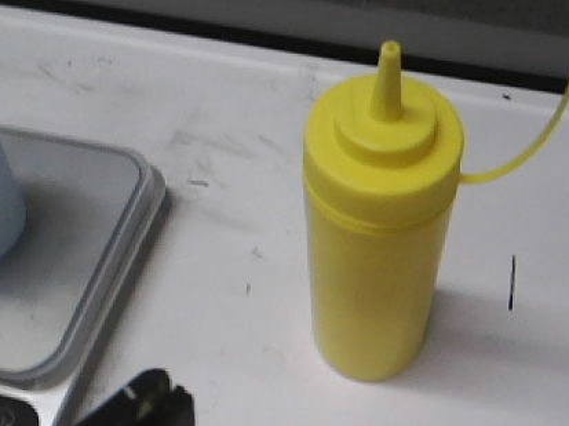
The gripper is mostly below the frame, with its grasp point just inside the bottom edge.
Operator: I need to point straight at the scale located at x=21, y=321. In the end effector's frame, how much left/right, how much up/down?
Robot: left 7.0 inches / down 3.6 inches
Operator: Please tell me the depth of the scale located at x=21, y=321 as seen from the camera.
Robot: approximately 13.4 inches
